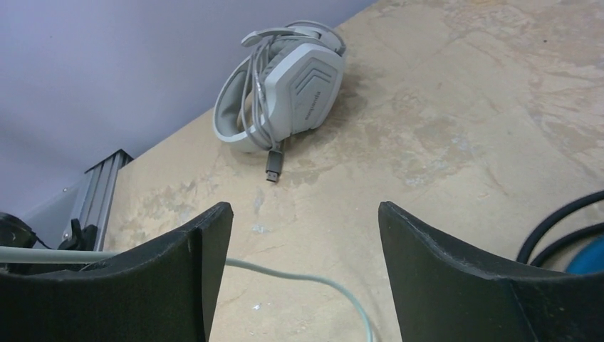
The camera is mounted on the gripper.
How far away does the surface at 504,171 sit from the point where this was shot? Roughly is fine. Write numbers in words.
Twenty-six centimetres
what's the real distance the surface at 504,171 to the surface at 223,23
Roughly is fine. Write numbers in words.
Fifty centimetres
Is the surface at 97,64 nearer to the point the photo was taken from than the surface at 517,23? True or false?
False
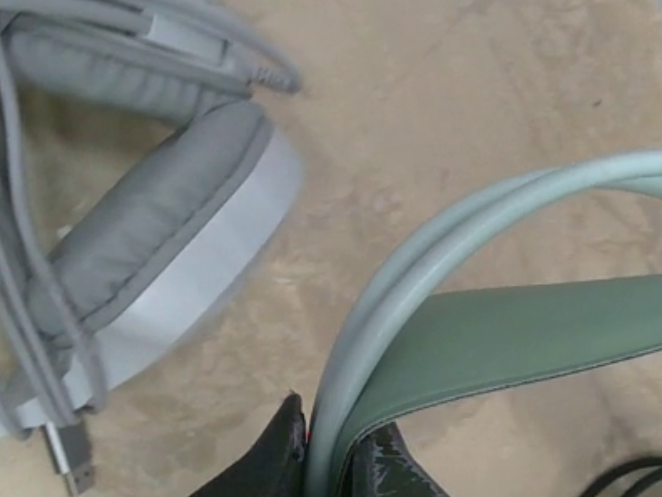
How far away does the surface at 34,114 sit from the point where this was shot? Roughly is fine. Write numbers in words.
Thirty-one centimetres
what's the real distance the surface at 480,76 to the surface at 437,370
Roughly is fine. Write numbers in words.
Twenty-nine centimetres
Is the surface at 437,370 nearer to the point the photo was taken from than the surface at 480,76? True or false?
True
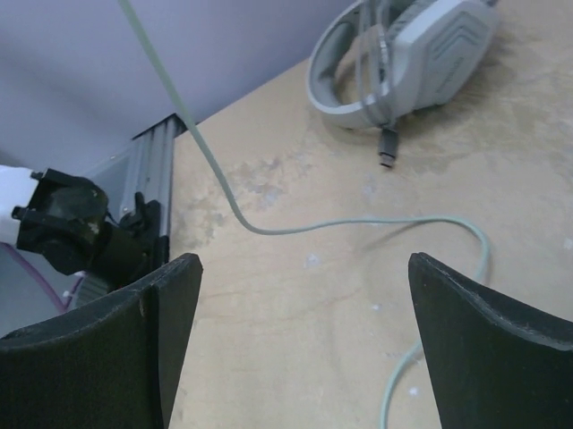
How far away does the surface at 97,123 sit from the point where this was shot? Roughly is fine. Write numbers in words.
Sixty-eight centimetres
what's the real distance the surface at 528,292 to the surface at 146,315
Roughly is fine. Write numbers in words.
Twenty-seven centimetres
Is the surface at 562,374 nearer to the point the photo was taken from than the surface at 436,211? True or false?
True
